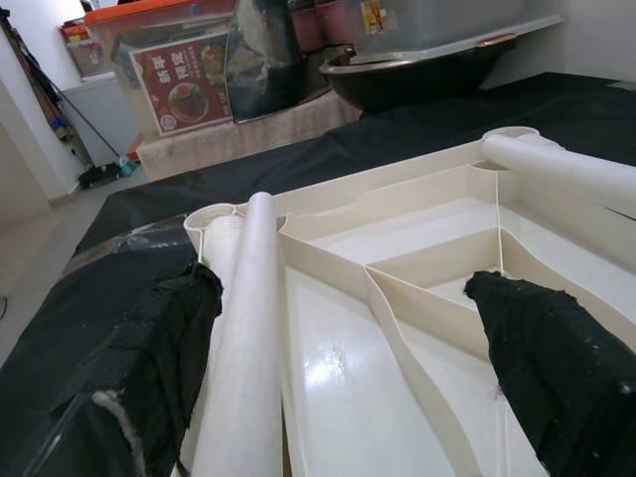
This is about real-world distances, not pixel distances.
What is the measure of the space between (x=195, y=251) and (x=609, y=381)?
0.390m

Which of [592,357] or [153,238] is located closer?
[592,357]

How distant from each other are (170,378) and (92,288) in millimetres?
377

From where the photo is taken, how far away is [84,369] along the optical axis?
6.2cm

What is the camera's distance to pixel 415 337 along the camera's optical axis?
246mm

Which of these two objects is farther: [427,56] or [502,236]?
[427,56]

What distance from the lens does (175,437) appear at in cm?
7.6

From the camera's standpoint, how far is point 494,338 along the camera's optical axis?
94 mm

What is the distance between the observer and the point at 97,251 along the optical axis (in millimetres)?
469

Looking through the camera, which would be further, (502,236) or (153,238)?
(153,238)

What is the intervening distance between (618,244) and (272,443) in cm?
25.9

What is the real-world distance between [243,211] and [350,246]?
0.125 m

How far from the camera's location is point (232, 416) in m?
0.166

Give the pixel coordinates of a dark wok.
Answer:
(417, 70)

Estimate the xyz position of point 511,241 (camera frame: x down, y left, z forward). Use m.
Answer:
(0.002, -0.131, 0.278)

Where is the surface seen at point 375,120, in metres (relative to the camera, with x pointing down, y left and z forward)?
(-0.201, -0.092, 0.685)

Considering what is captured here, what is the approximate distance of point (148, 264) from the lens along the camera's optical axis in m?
0.410

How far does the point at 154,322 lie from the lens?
0.073 meters
